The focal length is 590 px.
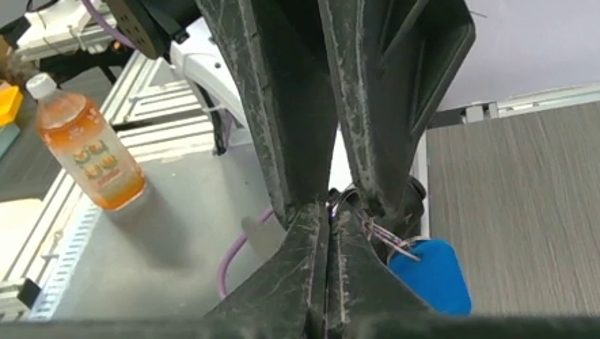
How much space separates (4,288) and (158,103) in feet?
1.27

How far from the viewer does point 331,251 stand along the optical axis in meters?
0.11

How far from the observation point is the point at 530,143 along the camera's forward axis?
0.67 m

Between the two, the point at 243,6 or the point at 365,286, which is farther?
the point at 243,6

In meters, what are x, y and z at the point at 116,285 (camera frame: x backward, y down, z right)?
(-0.738, 0.142, -0.223)

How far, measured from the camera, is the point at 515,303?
53.6 centimetres

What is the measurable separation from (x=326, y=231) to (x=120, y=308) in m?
0.64

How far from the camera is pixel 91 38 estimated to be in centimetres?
128.9

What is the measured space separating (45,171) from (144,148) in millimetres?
1747

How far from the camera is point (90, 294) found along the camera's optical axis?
0.74 metres

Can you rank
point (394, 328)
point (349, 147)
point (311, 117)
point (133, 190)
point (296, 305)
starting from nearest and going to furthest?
point (394, 328), point (296, 305), point (349, 147), point (311, 117), point (133, 190)

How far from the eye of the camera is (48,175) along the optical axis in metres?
2.45

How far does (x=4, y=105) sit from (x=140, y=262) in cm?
249.7

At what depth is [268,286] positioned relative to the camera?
9.4 centimetres

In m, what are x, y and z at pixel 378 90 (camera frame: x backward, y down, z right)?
(-0.147, -0.020, 0.020)

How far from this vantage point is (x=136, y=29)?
19.87 inches

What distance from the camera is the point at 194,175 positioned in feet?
2.75

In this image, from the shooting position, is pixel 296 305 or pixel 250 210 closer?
pixel 296 305

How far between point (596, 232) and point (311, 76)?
0.49m

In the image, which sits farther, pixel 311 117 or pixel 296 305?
pixel 311 117

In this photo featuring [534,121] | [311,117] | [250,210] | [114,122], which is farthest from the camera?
[114,122]

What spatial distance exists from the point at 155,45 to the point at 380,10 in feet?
1.25

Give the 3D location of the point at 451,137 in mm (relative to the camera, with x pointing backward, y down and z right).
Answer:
(-718, -40, 189)
